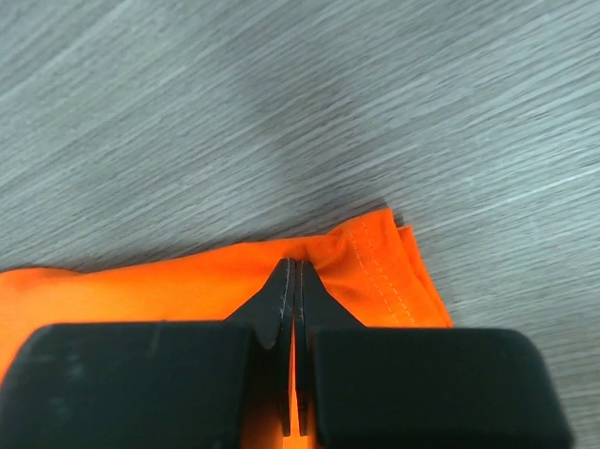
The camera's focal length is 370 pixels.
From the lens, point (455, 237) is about 143mm away.
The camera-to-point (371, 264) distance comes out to 147mm.
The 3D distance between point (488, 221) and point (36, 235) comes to 209mm.
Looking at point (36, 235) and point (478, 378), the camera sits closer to point (478, 378).
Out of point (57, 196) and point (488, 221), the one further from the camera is point (57, 196).
